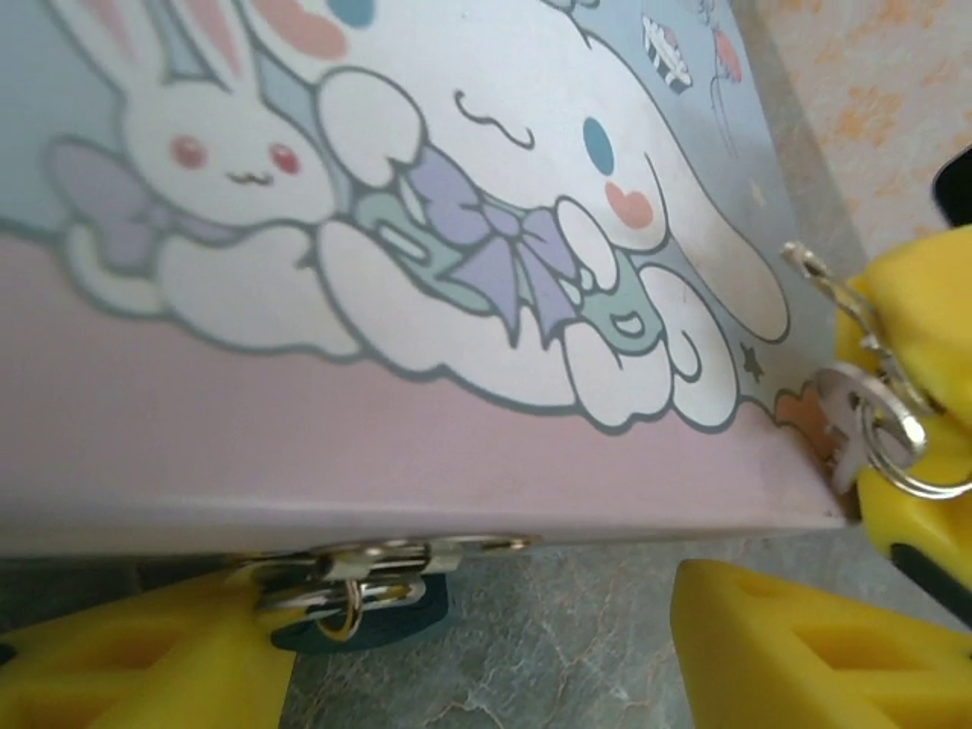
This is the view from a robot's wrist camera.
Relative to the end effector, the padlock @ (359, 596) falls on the left.
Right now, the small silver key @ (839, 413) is 56 mm from the gripper tips.
